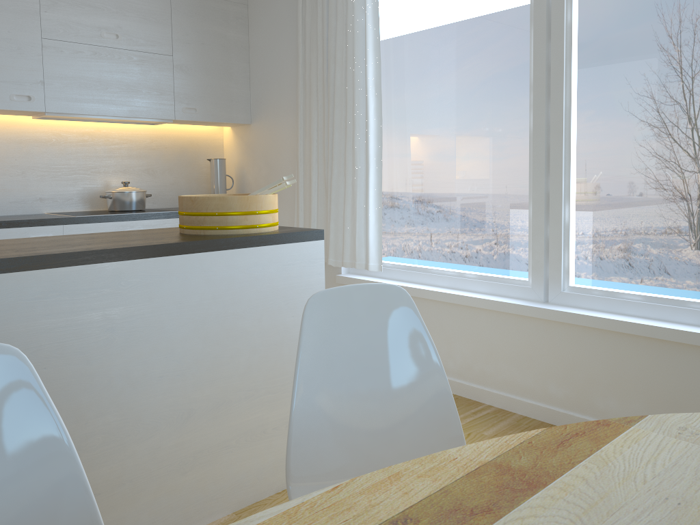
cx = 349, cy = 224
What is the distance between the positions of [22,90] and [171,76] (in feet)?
3.01

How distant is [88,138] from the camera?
402cm

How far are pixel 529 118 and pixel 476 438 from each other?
1484 mm

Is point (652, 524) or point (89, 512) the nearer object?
point (652, 524)

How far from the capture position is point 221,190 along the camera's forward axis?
4.44 meters

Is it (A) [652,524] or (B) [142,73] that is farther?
(B) [142,73]

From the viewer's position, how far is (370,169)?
345cm

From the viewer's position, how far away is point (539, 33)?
9.14ft

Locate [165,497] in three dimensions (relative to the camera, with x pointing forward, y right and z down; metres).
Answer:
(1.91, -0.58, 0.86)

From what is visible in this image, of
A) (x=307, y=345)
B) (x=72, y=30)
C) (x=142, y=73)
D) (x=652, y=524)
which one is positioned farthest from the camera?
(x=142, y=73)

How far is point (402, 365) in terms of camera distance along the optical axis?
1.39 m

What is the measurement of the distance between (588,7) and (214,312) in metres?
2.04

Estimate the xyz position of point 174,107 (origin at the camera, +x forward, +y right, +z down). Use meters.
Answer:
(4.01, -1.16, -0.77)

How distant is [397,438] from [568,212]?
5.71 feet

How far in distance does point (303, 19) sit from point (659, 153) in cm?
230

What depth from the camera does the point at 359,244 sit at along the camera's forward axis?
3.51 meters

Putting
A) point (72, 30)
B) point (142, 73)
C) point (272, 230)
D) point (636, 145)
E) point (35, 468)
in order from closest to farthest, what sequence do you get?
point (35, 468) → point (272, 230) → point (636, 145) → point (72, 30) → point (142, 73)

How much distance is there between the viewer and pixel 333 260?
3.63m

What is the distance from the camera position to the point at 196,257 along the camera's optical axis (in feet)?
6.38

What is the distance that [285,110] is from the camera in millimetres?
4116

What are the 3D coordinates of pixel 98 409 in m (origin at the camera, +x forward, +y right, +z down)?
(1.75, -0.73, 0.54)

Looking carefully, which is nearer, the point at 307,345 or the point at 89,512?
the point at 89,512

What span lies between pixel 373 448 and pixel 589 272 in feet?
5.72
